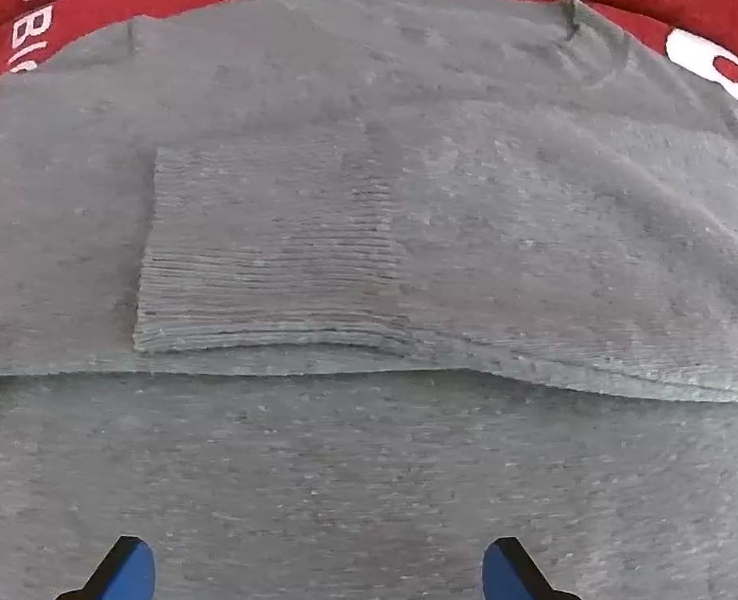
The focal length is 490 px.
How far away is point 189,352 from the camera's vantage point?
14.3 cm

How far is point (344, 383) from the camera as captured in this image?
0.146 metres

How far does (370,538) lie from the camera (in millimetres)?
128

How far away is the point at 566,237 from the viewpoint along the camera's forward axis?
0.576 ft

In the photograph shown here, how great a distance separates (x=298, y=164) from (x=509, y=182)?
0.079 meters

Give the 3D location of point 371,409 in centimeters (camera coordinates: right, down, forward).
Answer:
(0.1, 3.2, 14.3)

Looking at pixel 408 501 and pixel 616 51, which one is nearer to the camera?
pixel 408 501

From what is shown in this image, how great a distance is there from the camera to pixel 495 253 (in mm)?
169

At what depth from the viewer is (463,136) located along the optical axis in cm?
19.0

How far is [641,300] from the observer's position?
0.555 ft

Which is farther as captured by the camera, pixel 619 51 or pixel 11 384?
pixel 619 51

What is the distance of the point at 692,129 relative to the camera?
0.217 metres

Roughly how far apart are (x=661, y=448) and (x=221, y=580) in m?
0.153

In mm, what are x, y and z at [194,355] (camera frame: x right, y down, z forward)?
(-53, 16, 143)

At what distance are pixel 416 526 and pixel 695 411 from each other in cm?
11.7

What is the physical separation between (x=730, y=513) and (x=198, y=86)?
10.71 inches

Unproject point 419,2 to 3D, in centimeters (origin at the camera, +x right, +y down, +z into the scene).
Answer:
(3.1, -16.3, 23.2)

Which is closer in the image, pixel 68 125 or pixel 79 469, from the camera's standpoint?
pixel 79 469

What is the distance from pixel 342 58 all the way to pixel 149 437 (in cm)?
17.3

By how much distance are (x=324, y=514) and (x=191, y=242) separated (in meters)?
0.097

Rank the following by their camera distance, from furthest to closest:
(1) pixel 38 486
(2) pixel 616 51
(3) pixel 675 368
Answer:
(2) pixel 616 51, (3) pixel 675 368, (1) pixel 38 486

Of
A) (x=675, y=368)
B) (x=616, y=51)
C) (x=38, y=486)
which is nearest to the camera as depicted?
(x=38, y=486)

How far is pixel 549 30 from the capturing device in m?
0.235
